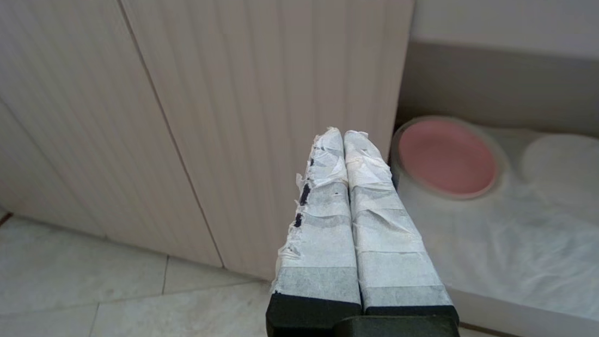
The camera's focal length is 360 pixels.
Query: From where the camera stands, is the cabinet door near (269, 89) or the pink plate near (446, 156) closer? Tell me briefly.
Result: Pretty sure it's the cabinet door.
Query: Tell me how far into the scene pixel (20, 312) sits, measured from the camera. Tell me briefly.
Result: About 107.5 centimetres from the camera.
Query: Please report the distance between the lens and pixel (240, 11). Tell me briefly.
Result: 45.6 centimetres or so.
